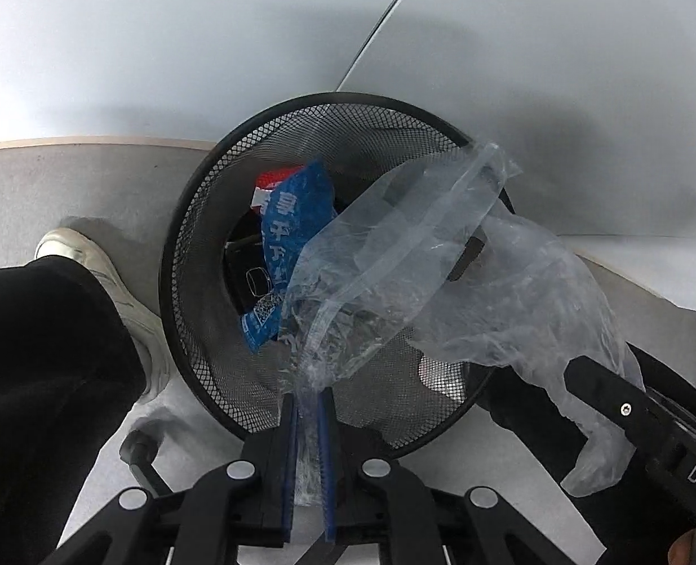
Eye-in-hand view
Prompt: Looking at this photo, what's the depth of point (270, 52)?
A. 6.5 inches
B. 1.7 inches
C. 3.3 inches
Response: A

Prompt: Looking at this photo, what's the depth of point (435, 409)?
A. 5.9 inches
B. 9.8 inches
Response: B

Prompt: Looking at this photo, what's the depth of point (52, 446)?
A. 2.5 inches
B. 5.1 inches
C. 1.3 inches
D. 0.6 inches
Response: B

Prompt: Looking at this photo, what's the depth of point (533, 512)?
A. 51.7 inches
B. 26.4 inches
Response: B

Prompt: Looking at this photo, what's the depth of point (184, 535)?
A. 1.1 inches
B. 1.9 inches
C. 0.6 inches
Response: B

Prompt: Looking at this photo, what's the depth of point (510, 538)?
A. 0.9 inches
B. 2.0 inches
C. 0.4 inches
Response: B

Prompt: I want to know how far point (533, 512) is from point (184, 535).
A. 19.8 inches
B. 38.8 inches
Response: B

